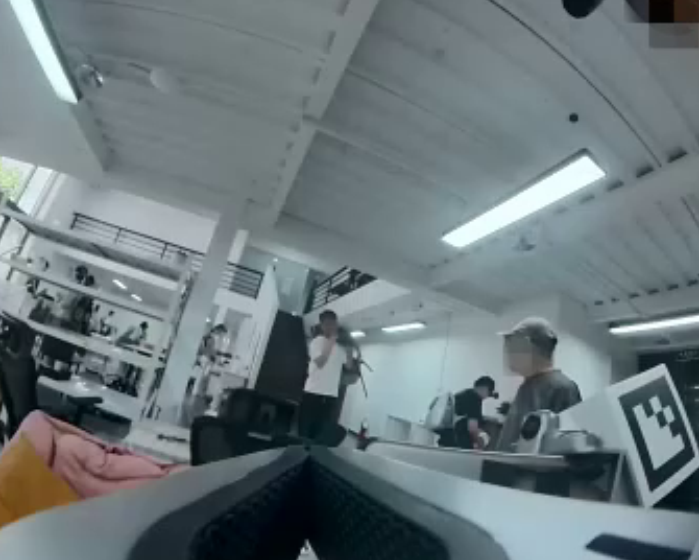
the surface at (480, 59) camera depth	141.6 centimeters
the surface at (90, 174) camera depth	271.0 centimeters
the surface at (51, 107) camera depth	193.6 centimeters
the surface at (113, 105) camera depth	197.9 centimeters
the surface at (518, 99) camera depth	157.7 centimeters
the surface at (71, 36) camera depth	132.3 centimeters
